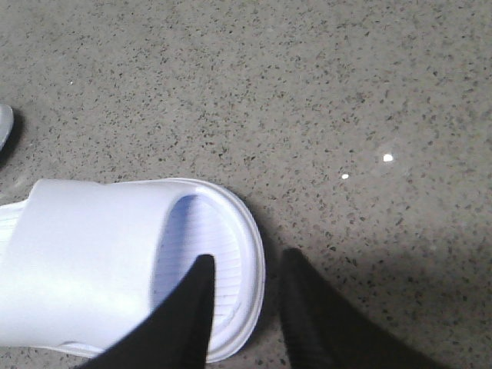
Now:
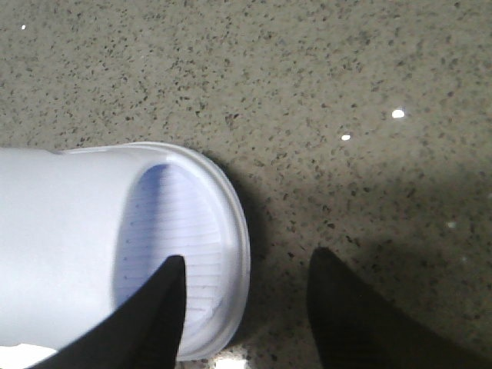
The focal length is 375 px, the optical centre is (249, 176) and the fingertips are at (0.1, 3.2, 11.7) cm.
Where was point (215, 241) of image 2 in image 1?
[235, 258]
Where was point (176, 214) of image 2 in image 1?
[202, 237]
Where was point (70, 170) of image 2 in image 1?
[116, 197]
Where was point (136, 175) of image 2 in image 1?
[171, 202]
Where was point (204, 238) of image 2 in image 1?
[226, 256]
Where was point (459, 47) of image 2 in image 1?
[437, 106]
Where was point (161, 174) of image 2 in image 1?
[189, 204]
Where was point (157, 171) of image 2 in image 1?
[185, 201]
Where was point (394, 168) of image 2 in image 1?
[385, 201]
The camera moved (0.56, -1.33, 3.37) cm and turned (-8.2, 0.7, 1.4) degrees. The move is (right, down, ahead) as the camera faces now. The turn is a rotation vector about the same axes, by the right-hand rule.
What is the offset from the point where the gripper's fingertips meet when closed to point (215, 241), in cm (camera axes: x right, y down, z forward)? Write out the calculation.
In image 1: (235, 258)
Lens distortion: small
With the camera's turn undone = (235, 258) rotated by (8.2, -0.7, -1.4) degrees = (232, 204)
Shift in y = 204 − 241 = -37 px
Pixels from centre = 204 − 176 = 28 px
Depth = (focal length × move down − pixels from centre × move ahead) ÷ shift = (375 × (-1.33) − 28 × 3.37) ÷ (-37) = (-498.75 − 94.36) ÷ (-37) = -593.11 ÷ (-37) = 16.0 cm
Right of the camera = (x − centre x) × depth ÷ focal length = (215 − 249) × 16.0 ÷ 375 = -1.5 cm
Down from the camera = (y − centre y) × depth ÷ focal length = (241 − 176) × 16.0 ÷ 375 = 2.8 cm
Offset = (right, down, depth) − fingertips = (-1.5, 2.8, 16.0) − (0.1, 3.2, 11.7) = (-1.6, -0.4, 4.3) cm
Would the fingertips close on that exact spot? no
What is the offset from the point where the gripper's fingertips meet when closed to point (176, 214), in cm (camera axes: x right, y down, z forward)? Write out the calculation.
In image 1: (202, 237)
Lens distortion: small
With the camera's turn undone = (202, 237) rotated by (8.2, -0.7, -1.4) degrees = (199, 184)
Shift in y = 184 − 214 = -30 px
Pixels from centre = 184 − 176 = 8 px
Depth = (focal length × move down − pixels from centre × move ahead) ÷ shift = (375 × (-1.33) − 8 × 3.37) ÷ (-30) = (-498.75 − 26.96) ÷ (-30) = -525.71 ÷ (-30) = 17.5 cm
Right of the camera = (x − centre x) × depth ÷ focal length = (176 − 249) × 17.5 ÷ 375 = -3.4 cm
Down from the camera = (y − centre y) × depth ÷ focal length = (214 − 176) × 17.5 ÷ 375 = 1.8 cm
Offset = (right, down, depth) − fingertips = (-3.4, 1.8, 17.5) − (0.1, 3.2, 11.7) = (-3.5, -1.4, 5.8) cm
Would the fingertips close on that exact spot? no
